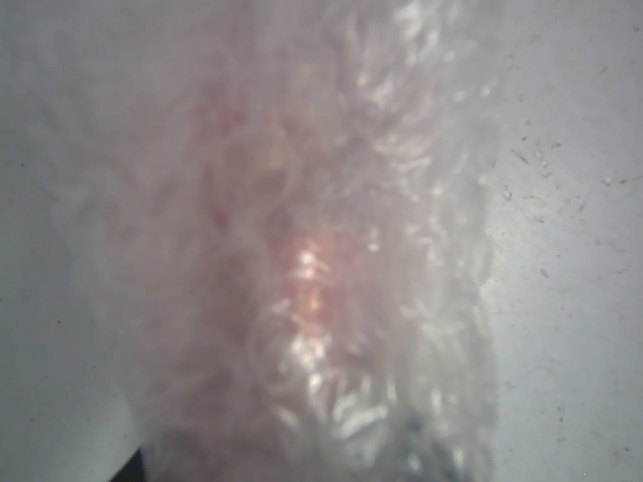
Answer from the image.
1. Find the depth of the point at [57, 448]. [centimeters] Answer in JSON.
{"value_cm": 13.4}
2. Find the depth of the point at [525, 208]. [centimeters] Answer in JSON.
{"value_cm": 10.5}
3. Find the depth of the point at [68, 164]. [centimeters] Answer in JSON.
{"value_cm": 10.8}
